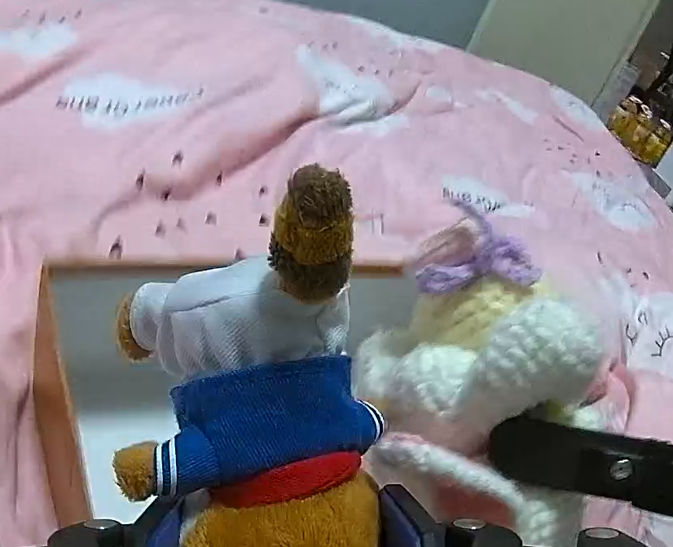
> How far does the camera sit from the spot at pixel 389,274?
The spot at pixel 389,274 lies at roughly 449 millimeters from the camera.
> Find the depth of the spot at pixel 252,302.
From the look of it, the spot at pixel 252,302 is 128 millimeters from the camera.
> From where this photo was taken, how far away is the spot at pixel 154,10?
The depth at the spot at pixel 154,10 is 881 millimeters.
